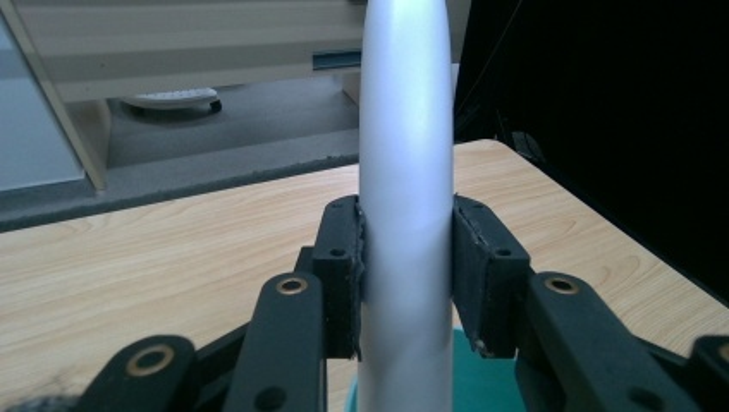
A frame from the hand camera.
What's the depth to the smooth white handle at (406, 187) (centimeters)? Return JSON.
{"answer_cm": 8.5}
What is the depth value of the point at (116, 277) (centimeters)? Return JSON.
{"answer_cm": 30.5}
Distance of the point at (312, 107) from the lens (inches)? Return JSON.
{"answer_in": 69.5}
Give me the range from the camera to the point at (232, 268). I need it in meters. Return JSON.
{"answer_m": 0.321}
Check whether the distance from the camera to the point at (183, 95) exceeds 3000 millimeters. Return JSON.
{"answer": false}
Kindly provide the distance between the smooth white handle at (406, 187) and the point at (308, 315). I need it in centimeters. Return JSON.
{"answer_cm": 3.8}
